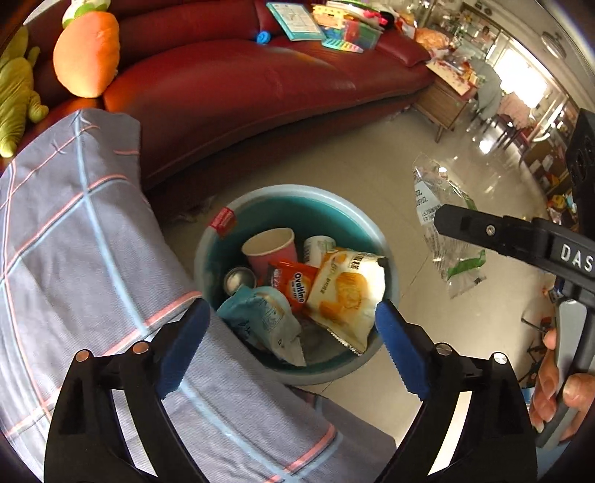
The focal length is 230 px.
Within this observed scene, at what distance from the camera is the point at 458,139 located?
153.2 centimetres

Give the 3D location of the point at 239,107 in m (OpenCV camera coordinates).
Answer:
(-0.110, -0.288, 0.422)

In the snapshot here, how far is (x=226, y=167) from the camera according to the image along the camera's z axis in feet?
1.85

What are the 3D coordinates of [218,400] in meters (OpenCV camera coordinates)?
(-0.048, 0.106, 0.120)

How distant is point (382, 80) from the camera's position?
0.73 meters

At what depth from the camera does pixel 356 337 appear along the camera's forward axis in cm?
21.6

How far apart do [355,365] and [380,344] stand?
0.125 ft

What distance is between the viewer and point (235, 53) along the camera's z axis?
488mm

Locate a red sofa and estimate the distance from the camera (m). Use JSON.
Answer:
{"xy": [260, 86], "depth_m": 0.438}

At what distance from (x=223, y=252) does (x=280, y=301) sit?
9.7cm

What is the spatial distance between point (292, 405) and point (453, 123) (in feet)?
5.95

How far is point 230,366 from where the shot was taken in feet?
0.44

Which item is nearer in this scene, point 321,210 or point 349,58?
point 321,210

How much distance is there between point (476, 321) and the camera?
733 millimetres

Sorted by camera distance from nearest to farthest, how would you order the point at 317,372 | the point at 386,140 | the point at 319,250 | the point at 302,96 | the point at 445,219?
the point at 445,219
the point at 317,372
the point at 319,250
the point at 302,96
the point at 386,140

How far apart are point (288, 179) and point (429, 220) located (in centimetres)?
76.1

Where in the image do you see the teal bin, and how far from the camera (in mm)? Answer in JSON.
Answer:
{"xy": [327, 207], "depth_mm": 297}

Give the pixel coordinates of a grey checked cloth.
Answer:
(74, 242)

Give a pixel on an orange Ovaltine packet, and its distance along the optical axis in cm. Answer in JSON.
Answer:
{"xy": [293, 284], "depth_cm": 25.8}

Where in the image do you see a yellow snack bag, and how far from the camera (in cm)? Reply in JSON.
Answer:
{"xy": [345, 293], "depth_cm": 24.0}

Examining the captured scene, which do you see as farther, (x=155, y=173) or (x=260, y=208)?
(x=155, y=173)

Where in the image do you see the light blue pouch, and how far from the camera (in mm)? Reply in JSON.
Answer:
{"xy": [260, 316], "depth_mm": 219}

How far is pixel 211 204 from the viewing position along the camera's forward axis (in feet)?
2.41
